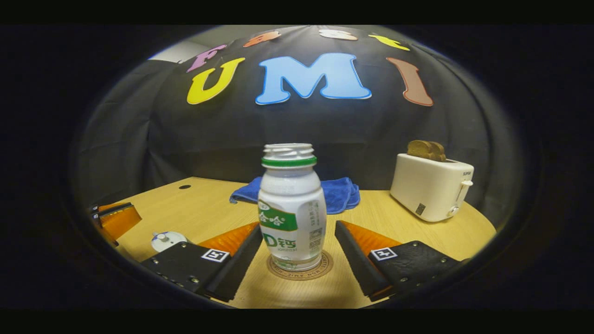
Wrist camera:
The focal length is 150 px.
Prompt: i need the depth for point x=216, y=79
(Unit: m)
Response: 0.453 m

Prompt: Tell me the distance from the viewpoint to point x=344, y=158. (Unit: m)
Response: 0.449 m

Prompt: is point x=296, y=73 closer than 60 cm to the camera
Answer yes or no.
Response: yes

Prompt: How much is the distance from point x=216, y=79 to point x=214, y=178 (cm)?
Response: 51.8 cm

